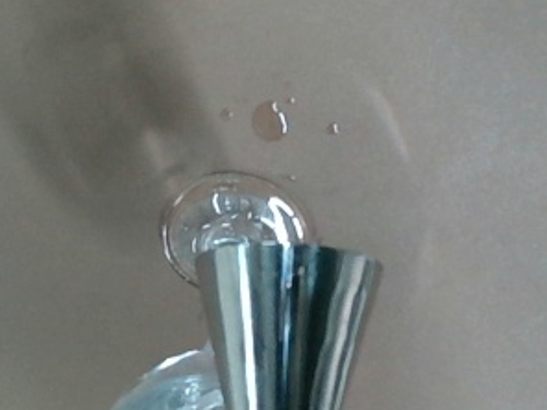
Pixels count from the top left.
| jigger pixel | column 283, row 351 |
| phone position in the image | Phone not found. |
